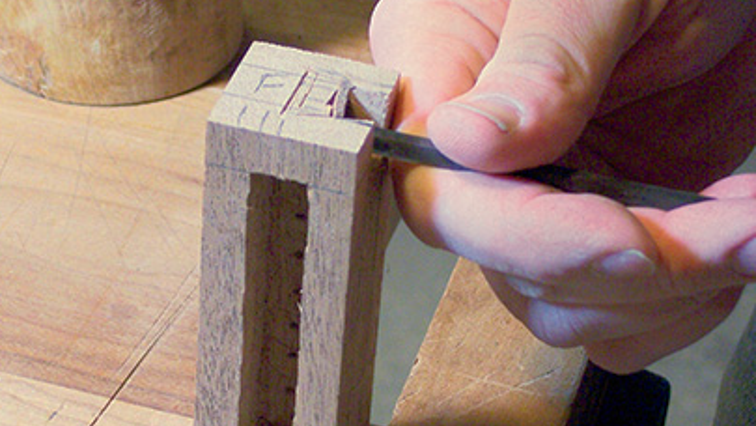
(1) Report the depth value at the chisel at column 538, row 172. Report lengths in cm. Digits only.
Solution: 35.7
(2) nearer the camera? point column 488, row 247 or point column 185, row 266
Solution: point column 488, row 247
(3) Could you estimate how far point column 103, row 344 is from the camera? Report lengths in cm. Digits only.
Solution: 44.8
